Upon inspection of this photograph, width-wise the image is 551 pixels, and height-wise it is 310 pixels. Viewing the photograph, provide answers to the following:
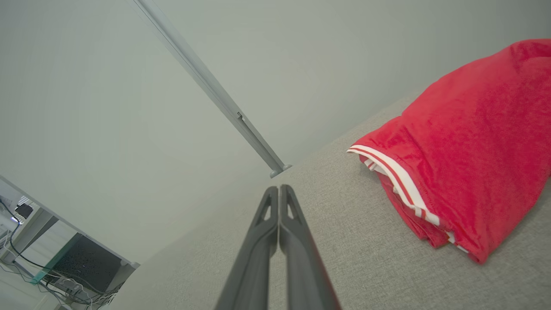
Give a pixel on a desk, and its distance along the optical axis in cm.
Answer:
(82, 263), 165.2 cm

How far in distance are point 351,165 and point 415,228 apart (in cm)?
15.2

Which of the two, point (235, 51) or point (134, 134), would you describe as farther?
point (134, 134)

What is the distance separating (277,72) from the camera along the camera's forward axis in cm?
66.5

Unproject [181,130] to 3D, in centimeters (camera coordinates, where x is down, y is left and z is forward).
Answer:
(-15.4, 34.4, 78.6)

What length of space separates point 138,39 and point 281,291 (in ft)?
2.62

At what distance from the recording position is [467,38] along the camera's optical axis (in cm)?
59.3

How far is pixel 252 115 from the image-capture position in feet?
2.42

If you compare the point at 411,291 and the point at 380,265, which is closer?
the point at 411,291

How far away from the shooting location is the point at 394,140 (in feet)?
0.83

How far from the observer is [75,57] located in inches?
26.15

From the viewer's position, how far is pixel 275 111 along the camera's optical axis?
0.73m

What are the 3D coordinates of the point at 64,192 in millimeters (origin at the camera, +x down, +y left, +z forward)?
(93, 960, 944)

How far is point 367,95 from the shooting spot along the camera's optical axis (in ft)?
2.26

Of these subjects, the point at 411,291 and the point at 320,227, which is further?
the point at 320,227

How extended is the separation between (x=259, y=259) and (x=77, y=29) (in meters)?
0.94

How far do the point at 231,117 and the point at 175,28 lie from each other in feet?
0.99

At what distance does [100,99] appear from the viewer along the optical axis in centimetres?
73.4
